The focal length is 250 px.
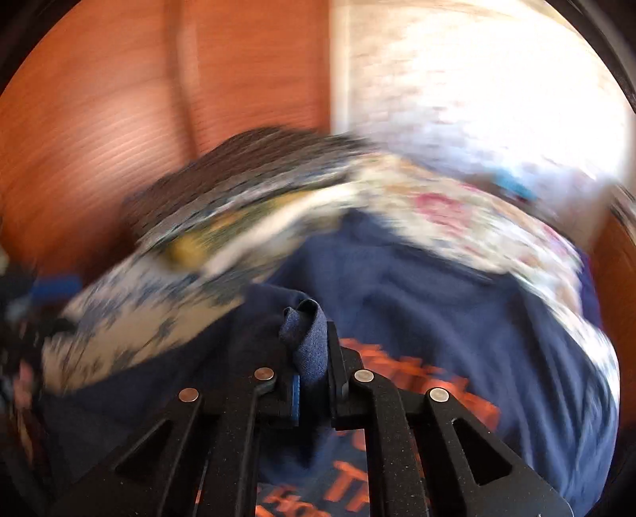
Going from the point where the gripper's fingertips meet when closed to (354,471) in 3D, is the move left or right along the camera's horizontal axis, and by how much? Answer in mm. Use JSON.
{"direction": "right", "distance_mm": 25}

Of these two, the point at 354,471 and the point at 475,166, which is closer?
the point at 354,471

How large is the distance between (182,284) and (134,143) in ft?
2.051

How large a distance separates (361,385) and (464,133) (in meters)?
1.985

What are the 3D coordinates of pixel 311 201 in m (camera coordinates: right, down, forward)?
(-0.001, -0.084, 0.321)

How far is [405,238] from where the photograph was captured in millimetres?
278

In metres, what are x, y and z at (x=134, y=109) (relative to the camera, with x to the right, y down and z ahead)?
(-0.522, -0.453, 0.467)

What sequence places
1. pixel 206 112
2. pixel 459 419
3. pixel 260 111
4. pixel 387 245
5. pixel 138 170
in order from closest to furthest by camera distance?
pixel 459 419
pixel 387 245
pixel 138 170
pixel 206 112
pixel 260 111

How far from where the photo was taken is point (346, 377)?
0.252ft

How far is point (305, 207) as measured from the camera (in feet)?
1.051

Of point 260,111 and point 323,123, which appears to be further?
point 323,123

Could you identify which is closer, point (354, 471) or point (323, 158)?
point (354, 471)

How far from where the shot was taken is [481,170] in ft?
4.704

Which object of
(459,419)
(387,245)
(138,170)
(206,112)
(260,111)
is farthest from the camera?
(260,111)

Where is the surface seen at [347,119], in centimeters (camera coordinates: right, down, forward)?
(31.8, -130.9, 192.8)

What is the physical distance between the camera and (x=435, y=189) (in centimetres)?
100.0

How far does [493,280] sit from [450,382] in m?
0.136

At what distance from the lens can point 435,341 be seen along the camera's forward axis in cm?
16.6

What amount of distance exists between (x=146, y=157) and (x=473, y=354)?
2.864 ft

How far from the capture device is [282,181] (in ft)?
0.813

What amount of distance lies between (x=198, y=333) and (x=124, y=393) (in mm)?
83

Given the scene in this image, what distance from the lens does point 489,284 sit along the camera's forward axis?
20.7 centimetres

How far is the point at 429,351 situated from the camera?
0.161 m

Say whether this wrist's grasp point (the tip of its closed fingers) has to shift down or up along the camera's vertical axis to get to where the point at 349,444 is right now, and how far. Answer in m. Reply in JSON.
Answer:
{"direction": "down", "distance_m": 0.076}

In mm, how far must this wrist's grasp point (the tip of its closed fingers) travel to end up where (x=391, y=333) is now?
81

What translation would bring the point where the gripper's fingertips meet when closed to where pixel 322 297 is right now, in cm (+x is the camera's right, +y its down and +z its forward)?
(0.7, -1.0, 6.2)

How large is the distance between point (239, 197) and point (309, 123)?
40.41 inches
